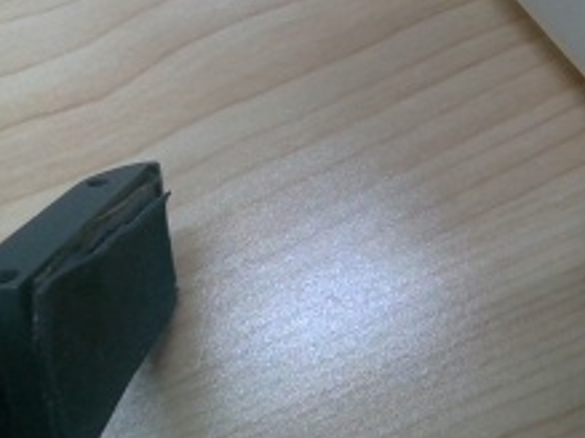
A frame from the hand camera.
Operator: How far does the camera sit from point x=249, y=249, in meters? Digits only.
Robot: 0.106
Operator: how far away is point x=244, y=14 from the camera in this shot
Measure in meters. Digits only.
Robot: 0.127
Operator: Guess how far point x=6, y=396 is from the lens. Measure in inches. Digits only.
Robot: 2.6
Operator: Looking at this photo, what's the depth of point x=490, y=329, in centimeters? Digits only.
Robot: 9.5
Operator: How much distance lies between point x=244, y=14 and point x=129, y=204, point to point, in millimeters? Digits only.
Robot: 62
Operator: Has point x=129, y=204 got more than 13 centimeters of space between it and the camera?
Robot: no
